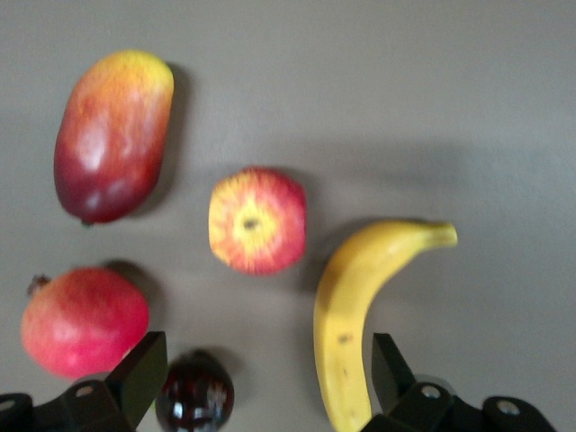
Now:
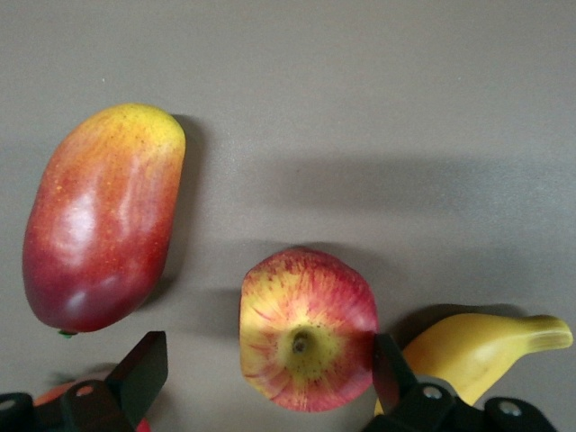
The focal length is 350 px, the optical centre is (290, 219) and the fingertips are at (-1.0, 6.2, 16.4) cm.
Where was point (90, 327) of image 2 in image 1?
[104, 218]
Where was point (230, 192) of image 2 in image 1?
[209, 125]
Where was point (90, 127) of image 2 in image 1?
[102, 65]
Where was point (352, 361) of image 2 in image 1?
[285, 235]
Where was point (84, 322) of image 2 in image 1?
[99, 214]
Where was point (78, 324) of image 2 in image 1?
[95, 215]
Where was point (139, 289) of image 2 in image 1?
[140, 191]
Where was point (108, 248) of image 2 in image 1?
[116, 158]
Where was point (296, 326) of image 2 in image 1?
[246, 210]
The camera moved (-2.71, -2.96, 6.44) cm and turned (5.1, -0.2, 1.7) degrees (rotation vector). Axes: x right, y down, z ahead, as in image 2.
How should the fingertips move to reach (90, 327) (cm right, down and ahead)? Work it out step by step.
Same point in image 1: (104, 218)
Lens distortion: small
Corrected for the turn = (104, 218) rotated by (-5.1, 0.2, -1.7) degrees = (105, 255)
Shift in y = 255 - 327 = -72 px
Pixels from centre = 255 - 219 = 36 px
Depth = (focal length · move down - pixels from centre · move ahead) / shift = (350 · (-2.96) - 36 · 6.44) / (-72) = (-1036 - 231.84) / (-72) = -1267.84 / (-72) = 17.6 cm
Right of the camera ≈ -10.2 cm
Down from the camera ≈ 5.5 cm
Offset = (right, down, depth) - fingertips = (-10.2, 5.5, 17.6) - (-1.0, 6.2, 16.4) = (-9.2, -0.7, 1.2) cm
Is that point where the fingertips would close? no
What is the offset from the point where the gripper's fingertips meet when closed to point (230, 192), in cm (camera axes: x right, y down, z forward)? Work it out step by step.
Same point in image 1: (209, 125)
Lens distortion: small
Corrected for the turn = (209, 125) rotated by (-5.1, 0.2, -1.7) degrees = (210, 160)
Shift in y = 160 - 192 = -32 px
Pixels from centre = 160 - 219 = -59 px
Depth = (focal length · move down - pixels from centre · move ahead) / shift = (350 · (-2.96) - (-59) · 6.44) / (-32) = (-1036 - (-379.96)) / (-32) = -656.04 / (-32) = 20.5 cm
Right of the camera = (x - centre x) · depth / focal length = (230 - 290) · 20.5 / 350 = -3.5 cm
Down from the camera = (y - centre y) · depth / focal length = (192 - 219) · 20.5 / 350 = -1.6 cm
Offset = (right, down, depth) - fingertips = (-3.5, -1.6, 20.5) - (-1.0, 6.2, 16.4) = (-2.5, -7.8, 4.1) cm
Is that point where the fingertips would close? no
